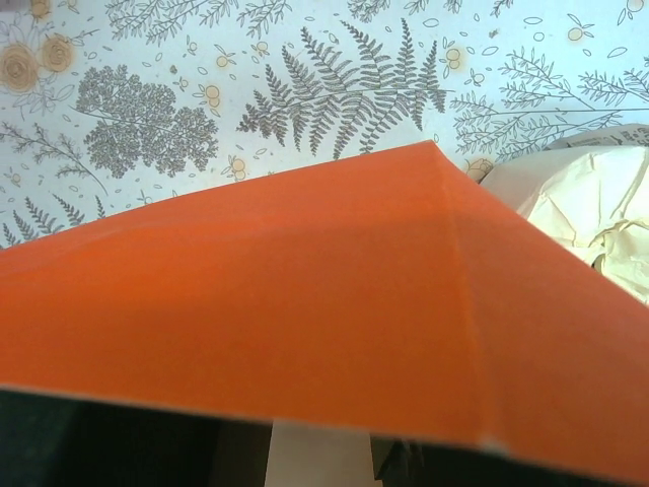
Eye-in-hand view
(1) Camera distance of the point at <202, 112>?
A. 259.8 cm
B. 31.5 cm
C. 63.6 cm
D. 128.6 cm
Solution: B. 31.5 cm
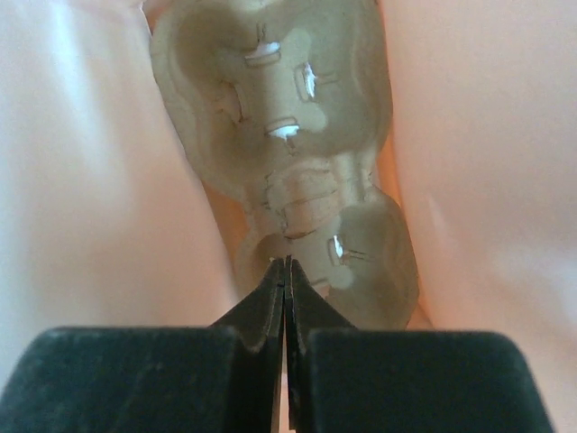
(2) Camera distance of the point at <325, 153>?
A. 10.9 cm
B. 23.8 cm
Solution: B. 23.8 cm
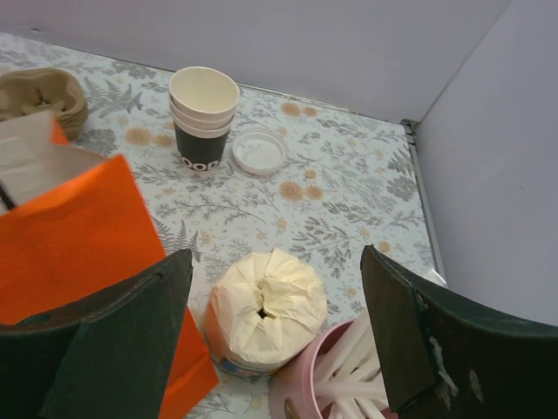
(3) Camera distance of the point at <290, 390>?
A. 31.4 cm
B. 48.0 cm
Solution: A. 31.4 cm
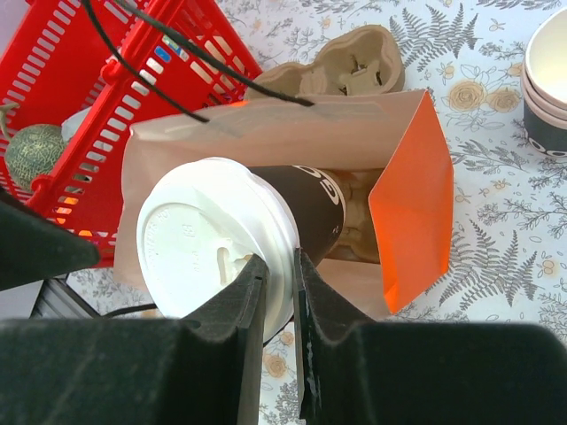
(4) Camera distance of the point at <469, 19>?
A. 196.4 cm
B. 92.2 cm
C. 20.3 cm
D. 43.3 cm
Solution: D. 43.3 cm
